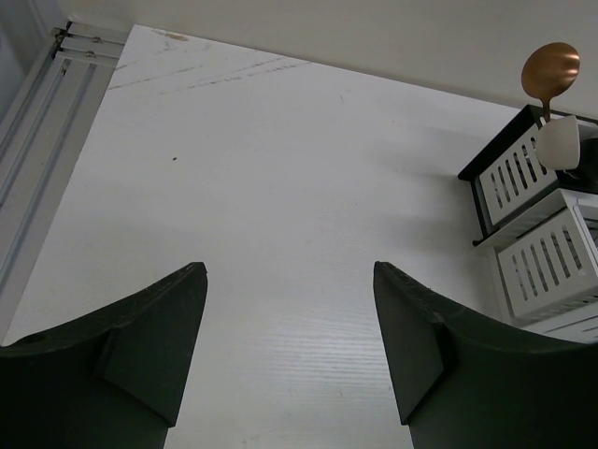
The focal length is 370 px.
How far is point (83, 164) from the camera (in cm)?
37.6
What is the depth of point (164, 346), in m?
0.10
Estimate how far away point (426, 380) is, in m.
0.09
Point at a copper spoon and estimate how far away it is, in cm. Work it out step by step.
Location: (551, 69)
Endpoints: (525, 62), (566, 88)
Span in the image = √((566 − 525)² + (88 − 62)²) = 49 px
Physical span ≈ 4.9 cm
Depth = focal length × physical span ÷ span in the image = 370 × 4.9 ÷ 49 = 37.0 cm
